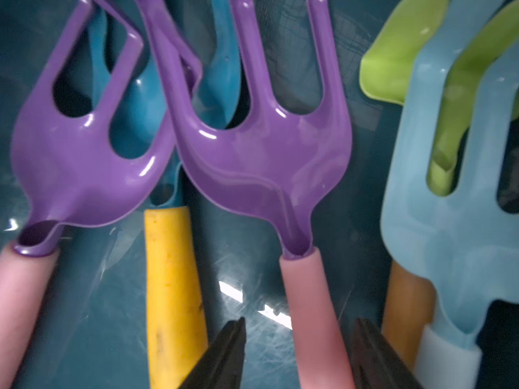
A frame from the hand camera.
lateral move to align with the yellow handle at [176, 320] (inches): left 1.9
